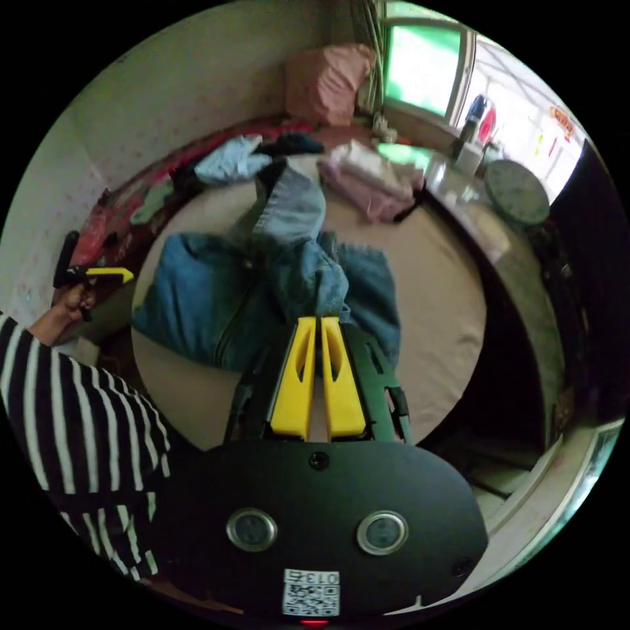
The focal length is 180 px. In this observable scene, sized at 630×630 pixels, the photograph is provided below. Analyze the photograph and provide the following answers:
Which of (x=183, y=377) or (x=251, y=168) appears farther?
(x=251, y=168)

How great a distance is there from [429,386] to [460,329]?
6.29 inches

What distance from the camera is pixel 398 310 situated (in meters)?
0.372

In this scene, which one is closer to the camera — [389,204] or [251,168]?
[389,204]

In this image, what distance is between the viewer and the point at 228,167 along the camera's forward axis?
0.511 metres

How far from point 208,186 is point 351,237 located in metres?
0.692

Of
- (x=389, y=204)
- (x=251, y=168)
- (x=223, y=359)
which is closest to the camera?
(x=223, y=359)

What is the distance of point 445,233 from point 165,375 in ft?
2.828

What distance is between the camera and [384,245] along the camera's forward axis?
433mm

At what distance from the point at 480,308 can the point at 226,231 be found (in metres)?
0.747

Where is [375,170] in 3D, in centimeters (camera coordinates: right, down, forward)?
(18.0, -44.2, 42.8)

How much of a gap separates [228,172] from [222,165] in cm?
5.6

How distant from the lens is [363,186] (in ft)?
1.475

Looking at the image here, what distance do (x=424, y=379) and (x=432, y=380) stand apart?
0.070 feet

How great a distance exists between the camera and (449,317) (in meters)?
0.361

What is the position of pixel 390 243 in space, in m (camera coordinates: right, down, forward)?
(0.198, -0.198, 0.435)

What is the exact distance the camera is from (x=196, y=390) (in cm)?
32.5

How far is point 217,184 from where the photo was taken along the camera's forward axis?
56.4 centimetres

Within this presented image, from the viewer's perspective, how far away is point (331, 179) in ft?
1.565

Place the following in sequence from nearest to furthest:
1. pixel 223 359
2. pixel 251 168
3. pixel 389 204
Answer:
pixel 223 359, pixel 389 204, pixel 251 168

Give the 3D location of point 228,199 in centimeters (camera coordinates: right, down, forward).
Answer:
(-31.4, -42.7, 53.3)

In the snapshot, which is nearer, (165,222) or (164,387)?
(164,387)

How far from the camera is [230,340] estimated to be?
12.13 inches
